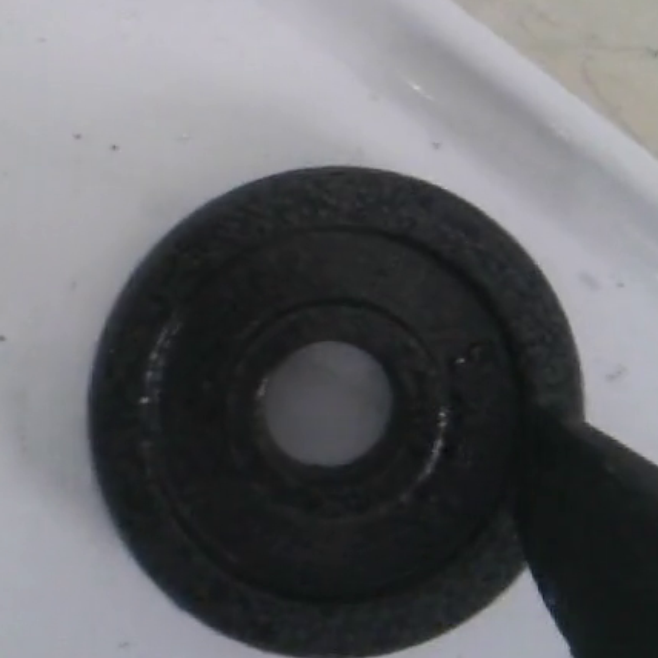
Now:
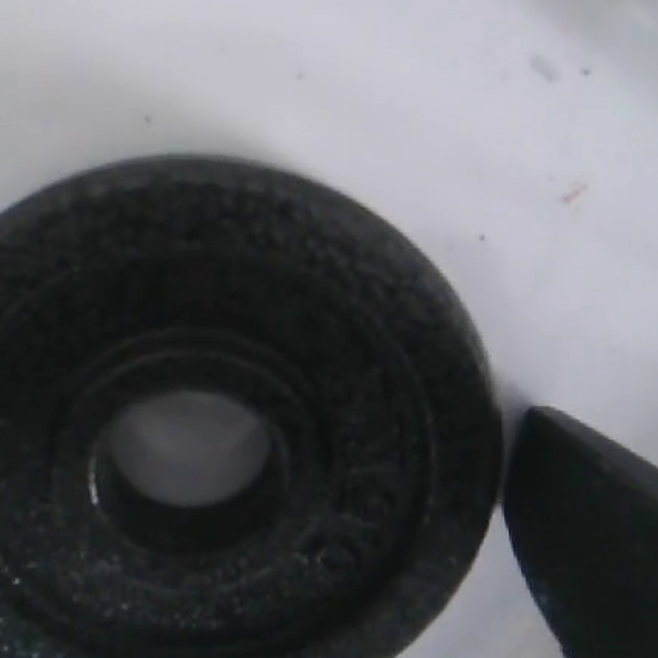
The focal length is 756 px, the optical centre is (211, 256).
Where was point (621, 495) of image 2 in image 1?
on the gripper
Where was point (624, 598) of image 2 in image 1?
on the gripper
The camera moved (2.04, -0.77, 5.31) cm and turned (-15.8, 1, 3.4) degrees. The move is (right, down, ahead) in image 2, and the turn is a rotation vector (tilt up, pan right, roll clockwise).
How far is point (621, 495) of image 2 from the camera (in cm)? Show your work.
Same point in image 1: it moves with the camera, so can't triangulate
Estimated depth ≈ 9.2 cm
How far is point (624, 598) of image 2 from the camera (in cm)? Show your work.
Same point in image 1: it moves with the camera, so can't triangulate
Estimated depth ≈ 9.2 cm
